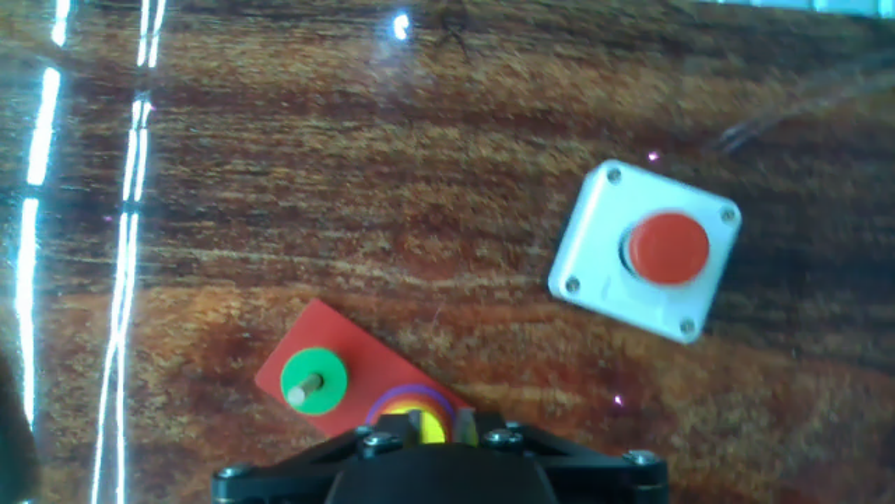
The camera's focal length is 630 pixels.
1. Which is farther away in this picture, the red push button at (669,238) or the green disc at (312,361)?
The green disc
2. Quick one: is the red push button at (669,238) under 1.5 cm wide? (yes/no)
No
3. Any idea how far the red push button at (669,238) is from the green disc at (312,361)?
18.3 cm
